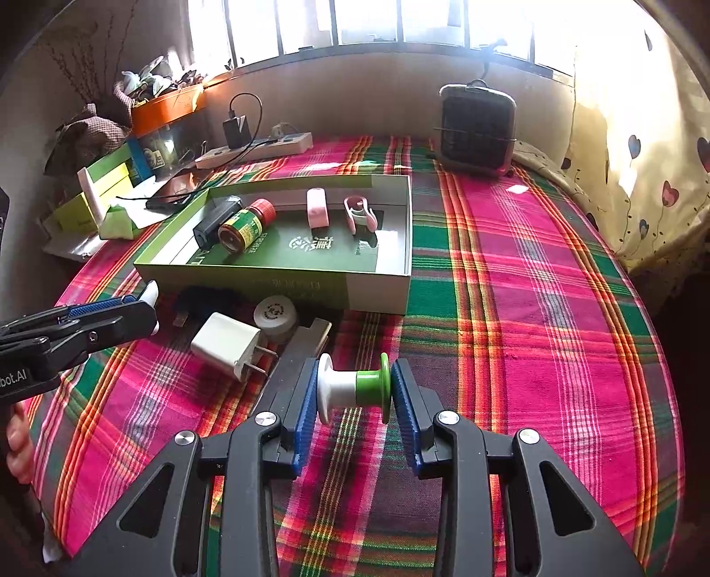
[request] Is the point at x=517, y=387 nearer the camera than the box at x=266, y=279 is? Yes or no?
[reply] Yes
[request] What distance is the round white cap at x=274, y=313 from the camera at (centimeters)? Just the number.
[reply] 16.4
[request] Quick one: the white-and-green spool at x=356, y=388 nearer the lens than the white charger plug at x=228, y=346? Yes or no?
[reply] Yes
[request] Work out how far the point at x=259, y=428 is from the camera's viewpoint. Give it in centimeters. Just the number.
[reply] 7.2
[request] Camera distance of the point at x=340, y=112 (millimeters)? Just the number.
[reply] 506
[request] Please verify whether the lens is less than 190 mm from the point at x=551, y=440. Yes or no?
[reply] Yes
